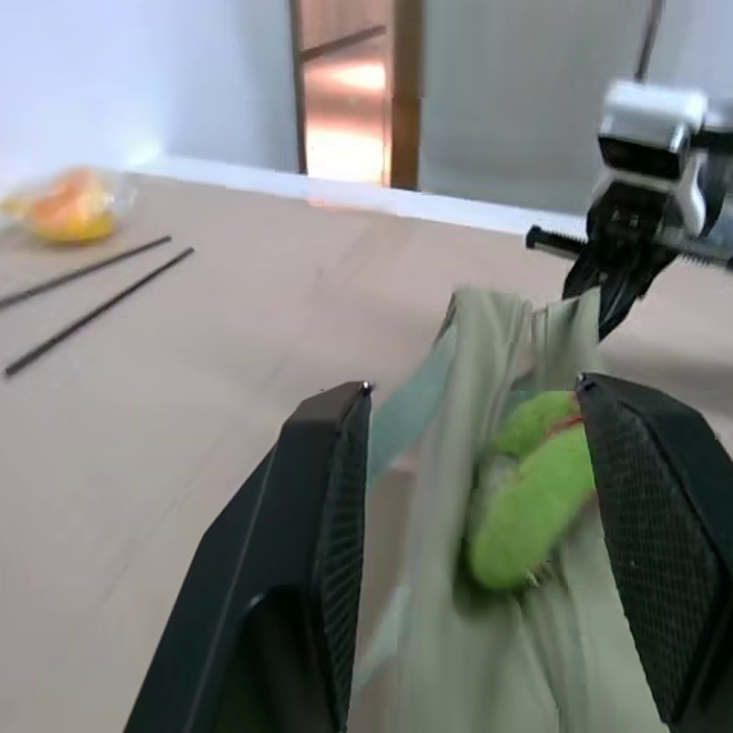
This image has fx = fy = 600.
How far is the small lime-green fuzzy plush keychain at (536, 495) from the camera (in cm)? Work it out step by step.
Actual size ~ 4.4 cm
Opposite edges: (484, 460), (573, 520)
Size in the image = sqrt((573 - 484)**2 + (520 - 460)**2) = 107 px
Depth = focal length * actual size / size in the image = 600 * 4.4 / 107 = 24.7 cm
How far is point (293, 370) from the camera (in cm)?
46.2
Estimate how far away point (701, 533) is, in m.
0.06
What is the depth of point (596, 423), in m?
0.09
